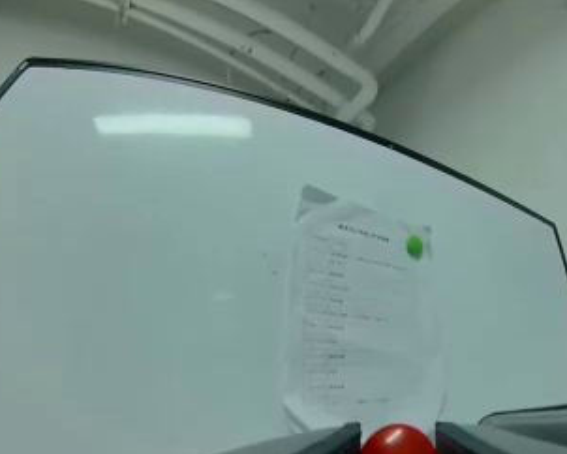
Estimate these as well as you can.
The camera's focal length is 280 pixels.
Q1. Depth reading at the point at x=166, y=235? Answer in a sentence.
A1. The point at x=166, y=235 lies at roughly 31.5 cm from the camera.

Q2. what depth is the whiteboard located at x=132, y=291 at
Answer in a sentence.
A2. Looking through the camera, the whiteboard located at x=132, y=291 is about 28.0 cm away.

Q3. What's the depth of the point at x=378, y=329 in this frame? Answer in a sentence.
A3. From where the picture was taken, the point at x=378, y=329 is about 30.5 cm away.

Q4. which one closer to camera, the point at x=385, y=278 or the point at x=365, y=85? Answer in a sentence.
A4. Comparing how far the point at x=385, y=278 and the point at x=365, y=85 are from the camera, the nearer is the point at x=385, y=278.

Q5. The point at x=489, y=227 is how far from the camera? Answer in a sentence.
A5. From the look of it, the point at x=489, y=227 is 45.5 cm from the camera.

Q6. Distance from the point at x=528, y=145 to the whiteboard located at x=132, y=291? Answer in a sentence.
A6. The Euclidean distance from the whiteboard located at x=132, y=291 to the point at x=528, y=145 measures 130.8 cm.

